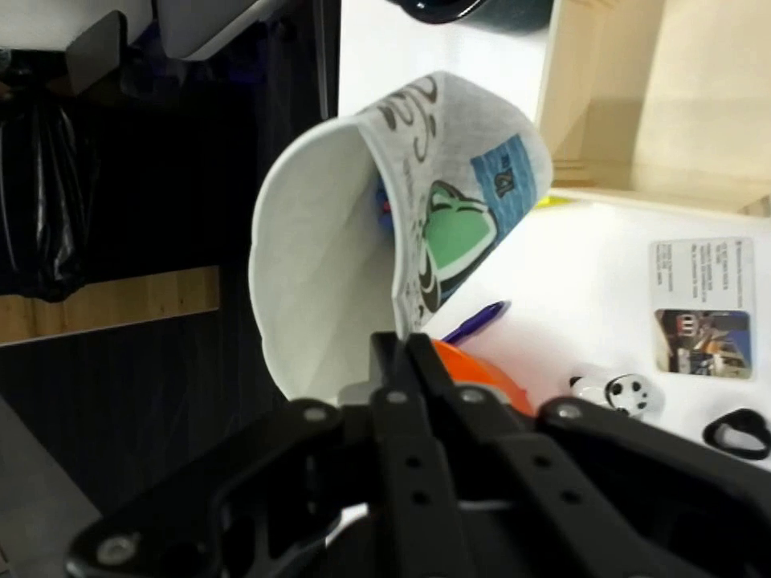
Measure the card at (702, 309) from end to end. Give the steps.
True size ≈ 8.4 cm
Endpoints: (702, 239), (702, 375)
Size in the image = 375 - 239 = 136 px
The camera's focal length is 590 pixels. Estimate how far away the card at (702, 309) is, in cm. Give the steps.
Depth = focal length · true size / size in the image = 590 · 8.4 / 136 = 36.4 cm
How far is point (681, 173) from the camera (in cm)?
35.2
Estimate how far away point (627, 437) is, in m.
0.111
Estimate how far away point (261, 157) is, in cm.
180.2
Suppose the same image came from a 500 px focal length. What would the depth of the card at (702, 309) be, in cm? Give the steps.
Depth = focal length · true size / size in the image = 500 · 8.4 / 136 = 30.9 cm
